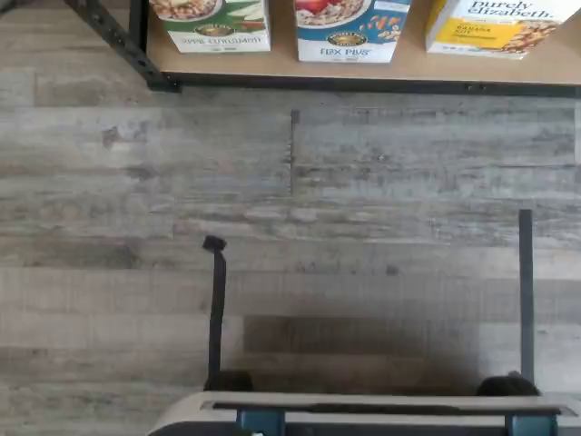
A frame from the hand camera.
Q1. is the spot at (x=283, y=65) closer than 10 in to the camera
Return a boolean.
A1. False

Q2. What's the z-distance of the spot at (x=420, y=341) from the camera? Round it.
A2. Around 32 in.

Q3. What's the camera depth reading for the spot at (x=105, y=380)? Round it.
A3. Around 33 in.

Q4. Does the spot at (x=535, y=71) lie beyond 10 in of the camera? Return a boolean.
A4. True

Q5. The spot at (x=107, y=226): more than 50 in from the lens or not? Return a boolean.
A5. False

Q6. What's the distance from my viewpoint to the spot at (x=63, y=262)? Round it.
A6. Around 33 in.

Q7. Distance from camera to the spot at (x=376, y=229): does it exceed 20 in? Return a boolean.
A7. True

